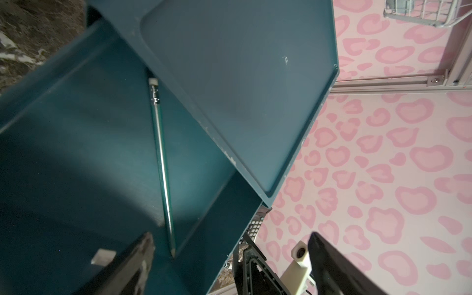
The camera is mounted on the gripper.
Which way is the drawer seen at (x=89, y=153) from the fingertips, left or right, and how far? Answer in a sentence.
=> The lateral offset of the drawer seen at (x=89, y=153) from the gripper fingertips is 4.2 inches left.
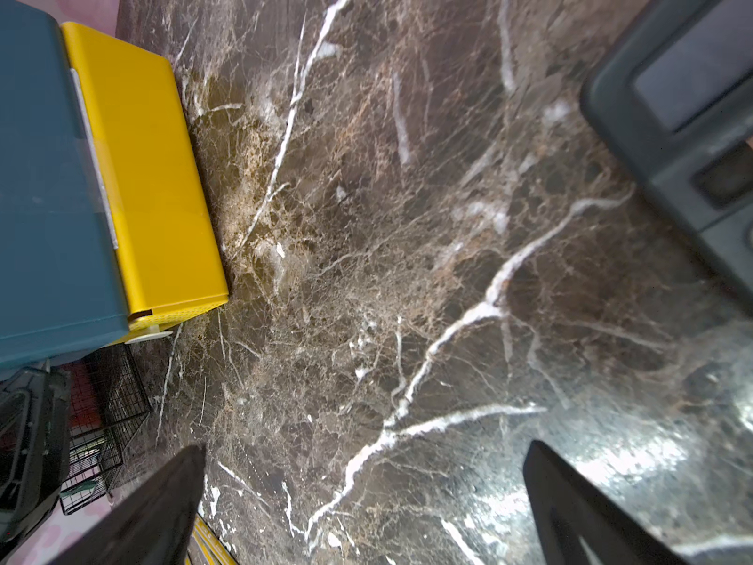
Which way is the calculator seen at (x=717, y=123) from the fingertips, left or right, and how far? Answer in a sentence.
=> The lateral offset of the calculator seen at (x=717, y=123) from the gripper fingertips is 3.6 inches right.
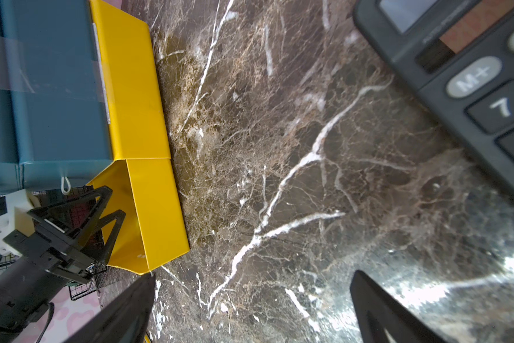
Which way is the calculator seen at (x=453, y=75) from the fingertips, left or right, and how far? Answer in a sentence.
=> The lateral offset of the calculator seen at (x=453, y=75) from the gripper fingertips is 3.7 inches right.
